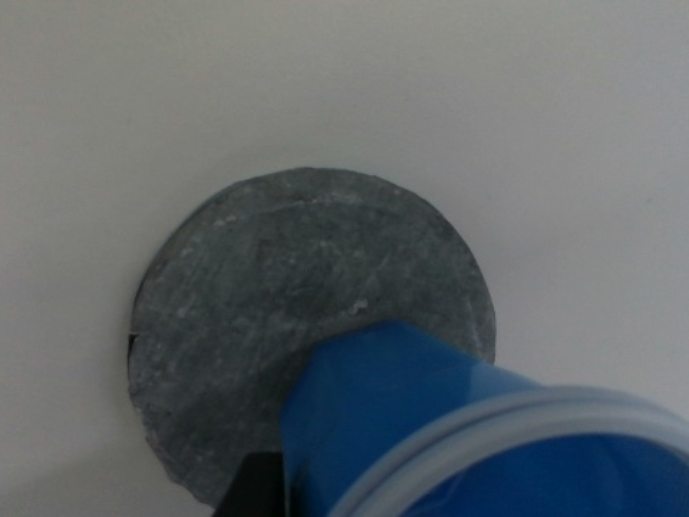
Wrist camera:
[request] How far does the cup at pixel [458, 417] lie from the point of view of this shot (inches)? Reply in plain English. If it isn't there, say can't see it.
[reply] Maybe 5.8 inches.
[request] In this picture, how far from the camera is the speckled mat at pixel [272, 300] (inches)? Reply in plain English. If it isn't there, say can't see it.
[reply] Depth: 5.4 inches.
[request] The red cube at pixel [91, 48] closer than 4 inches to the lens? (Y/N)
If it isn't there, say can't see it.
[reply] can't see it
